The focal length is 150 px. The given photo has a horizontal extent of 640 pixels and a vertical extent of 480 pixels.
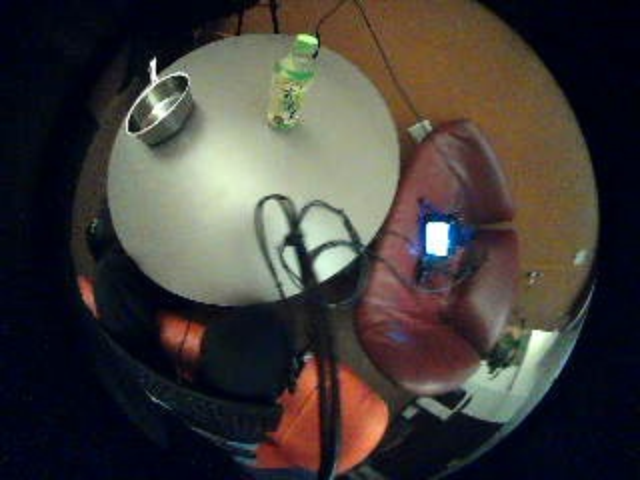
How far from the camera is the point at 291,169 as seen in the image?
1.016 feet

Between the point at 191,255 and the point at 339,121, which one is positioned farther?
the point at 339,121

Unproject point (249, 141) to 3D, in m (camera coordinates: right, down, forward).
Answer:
(-0.162, -0.193, 0.270)

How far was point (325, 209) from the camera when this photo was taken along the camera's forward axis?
0.350 m

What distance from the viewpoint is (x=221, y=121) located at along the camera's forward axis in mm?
242

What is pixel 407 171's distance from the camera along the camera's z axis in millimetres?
455

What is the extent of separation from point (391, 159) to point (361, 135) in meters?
0.119

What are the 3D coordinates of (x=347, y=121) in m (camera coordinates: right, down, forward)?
(0.063, -0.315, 0.368)

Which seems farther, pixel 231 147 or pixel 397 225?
pixel 397 225

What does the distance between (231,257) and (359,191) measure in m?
0.337

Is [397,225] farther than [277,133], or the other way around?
[397,225]

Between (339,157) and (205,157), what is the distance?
0.310 meters

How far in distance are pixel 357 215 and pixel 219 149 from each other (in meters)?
0.354

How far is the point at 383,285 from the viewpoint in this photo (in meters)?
0.399

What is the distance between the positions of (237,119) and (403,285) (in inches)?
24.49

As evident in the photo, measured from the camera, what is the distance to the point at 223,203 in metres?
0.256

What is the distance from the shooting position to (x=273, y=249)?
0.994ft

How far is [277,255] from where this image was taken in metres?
0.306

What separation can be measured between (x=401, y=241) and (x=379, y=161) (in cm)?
25.1

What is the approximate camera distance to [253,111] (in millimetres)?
267

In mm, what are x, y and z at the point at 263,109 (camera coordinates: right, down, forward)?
(-146, -289, 276)
